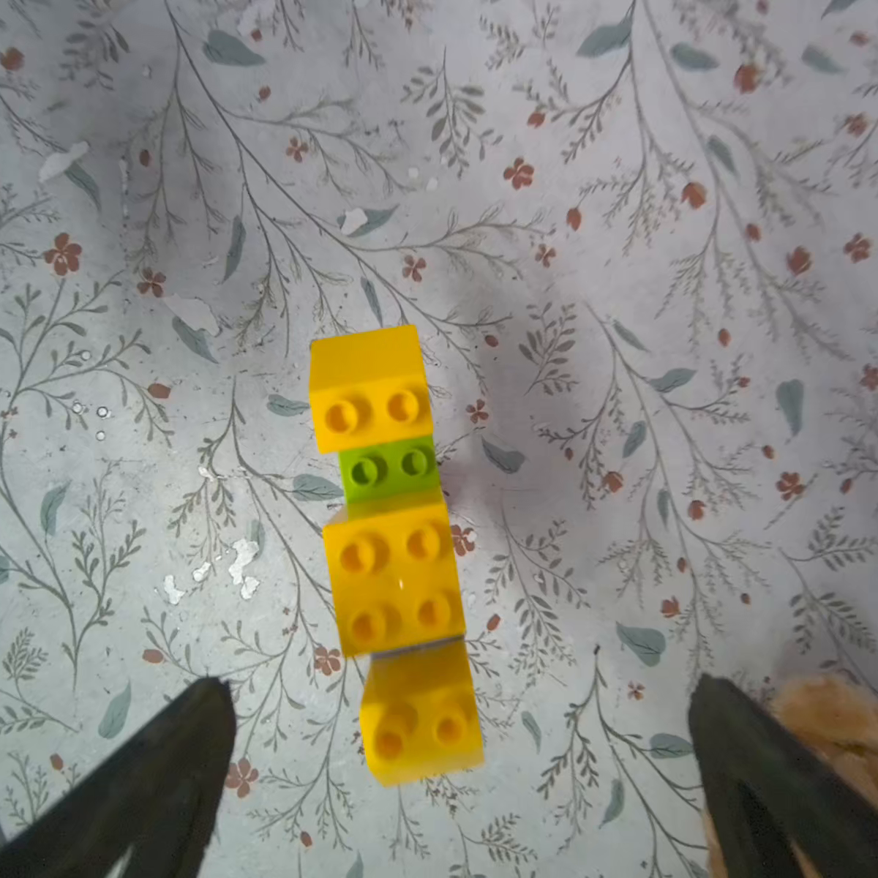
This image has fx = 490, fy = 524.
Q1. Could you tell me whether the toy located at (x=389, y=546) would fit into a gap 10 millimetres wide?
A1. no

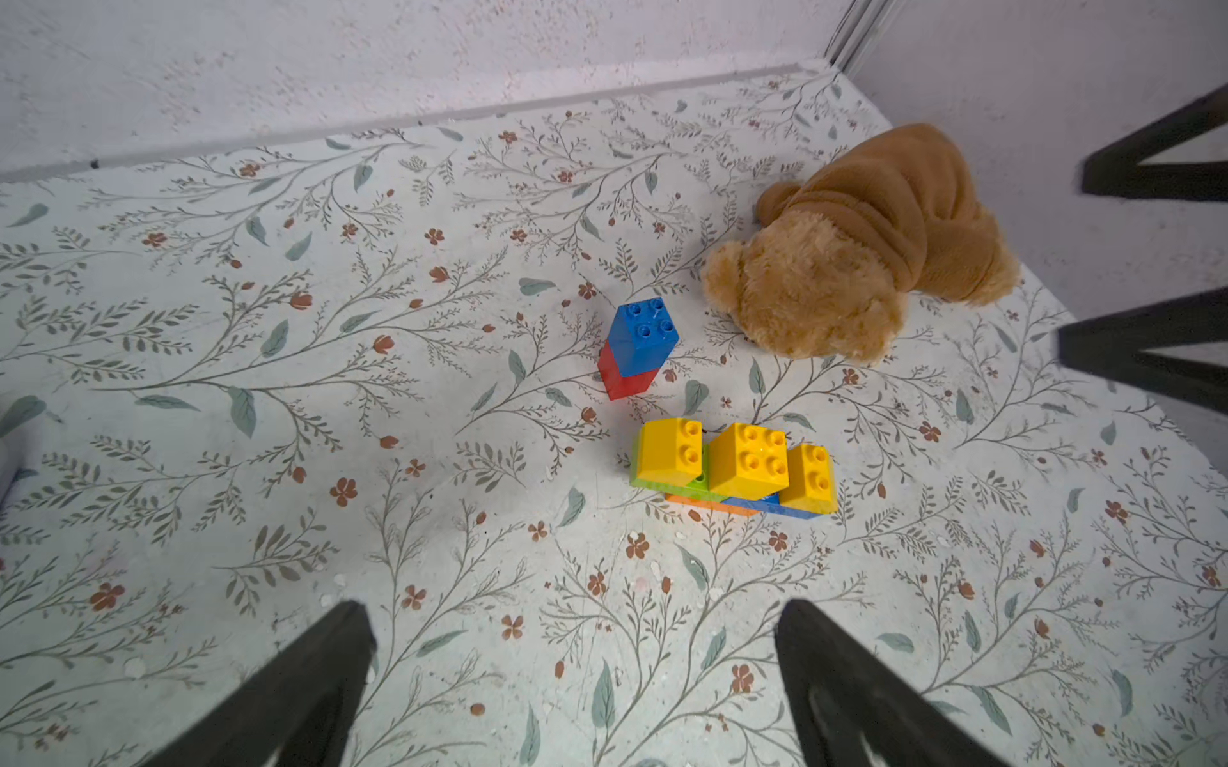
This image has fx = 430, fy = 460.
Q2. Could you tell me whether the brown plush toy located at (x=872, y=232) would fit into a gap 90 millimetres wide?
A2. no

